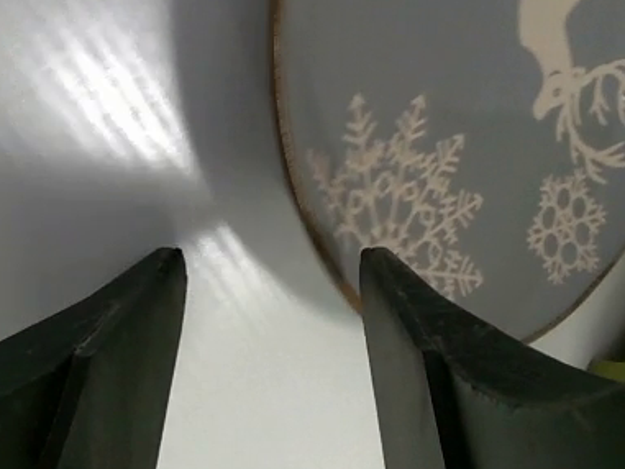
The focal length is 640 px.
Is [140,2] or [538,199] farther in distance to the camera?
[538,199]

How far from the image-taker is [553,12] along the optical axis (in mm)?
211

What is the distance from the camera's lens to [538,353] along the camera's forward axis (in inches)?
3.38

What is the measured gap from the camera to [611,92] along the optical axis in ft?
0.796

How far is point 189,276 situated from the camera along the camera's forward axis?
15.1 centimetres

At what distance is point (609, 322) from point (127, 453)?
26.6 centimetres

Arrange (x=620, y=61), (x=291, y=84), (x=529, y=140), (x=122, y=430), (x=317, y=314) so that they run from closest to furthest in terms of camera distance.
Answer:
(x=122, y=430) < (x=291, y=84) < (x=317, y=314) < (x=529, y=140) < (x=620, y=61)

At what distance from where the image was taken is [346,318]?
0.190 metres

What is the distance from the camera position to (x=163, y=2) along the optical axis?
12.8 centimetres

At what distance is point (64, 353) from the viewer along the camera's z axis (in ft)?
0.280

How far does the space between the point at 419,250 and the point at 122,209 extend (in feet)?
0.297

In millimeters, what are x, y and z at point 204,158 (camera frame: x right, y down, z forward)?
(-25, -18, 145)

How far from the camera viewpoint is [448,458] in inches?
2.73

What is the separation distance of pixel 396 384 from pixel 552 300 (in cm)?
15.2

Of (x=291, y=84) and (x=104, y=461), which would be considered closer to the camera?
(x=104, y=461)

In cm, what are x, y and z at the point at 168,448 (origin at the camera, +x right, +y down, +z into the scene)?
(-3.6, 5.3, 16.1)

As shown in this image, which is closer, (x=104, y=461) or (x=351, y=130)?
(x=104, y=461)

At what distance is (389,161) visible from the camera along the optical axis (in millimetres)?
179

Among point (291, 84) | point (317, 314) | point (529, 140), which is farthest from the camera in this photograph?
point (529, 140)

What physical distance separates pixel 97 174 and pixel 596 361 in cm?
26.3

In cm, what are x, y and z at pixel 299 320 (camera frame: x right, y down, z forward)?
(-0.4, 2.3, 17.8)

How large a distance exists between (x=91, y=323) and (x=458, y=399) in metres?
0.057

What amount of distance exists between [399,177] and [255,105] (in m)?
0.052
